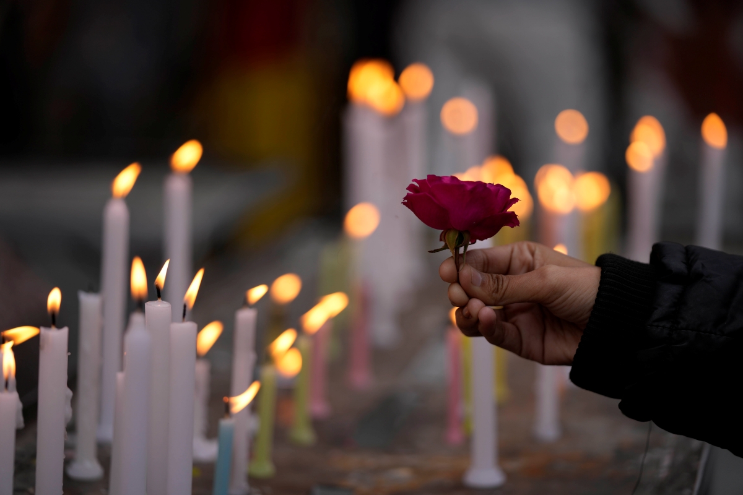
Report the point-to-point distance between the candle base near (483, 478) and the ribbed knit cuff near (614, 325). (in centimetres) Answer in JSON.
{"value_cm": 17.8}

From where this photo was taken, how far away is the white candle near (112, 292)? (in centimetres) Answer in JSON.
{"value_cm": 88.5}

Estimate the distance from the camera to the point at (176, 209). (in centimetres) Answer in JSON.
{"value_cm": 94.5}

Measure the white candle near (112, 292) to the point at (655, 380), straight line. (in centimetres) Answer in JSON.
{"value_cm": 41.8}

